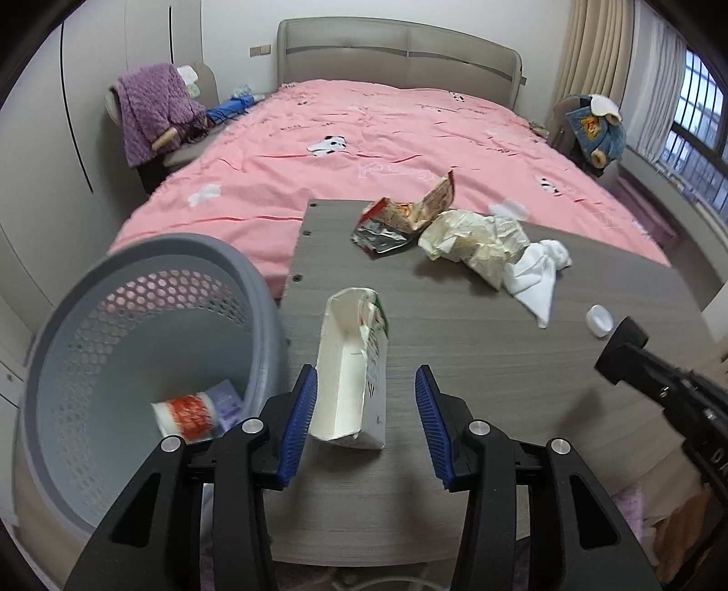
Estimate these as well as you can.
Note to self: check how much farther the point @ (x=401, y=223) is from the camera than the grey wood-grain desk @ (x=478, y=355). Answer in inches. Just the number.
Answer: 1.8
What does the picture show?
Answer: A gripper with blue-tipped fingers reaches toward an upright white carton on a grey table scattered with crumpled wrappers, with a round grey bin to the left and a pink-covered bed behind.
How much distance separates the camera from the small purple packet @ (x=227, y=400) in inches? Just the number.
Answer: 13.2
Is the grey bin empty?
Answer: No, there are a few items inside it.
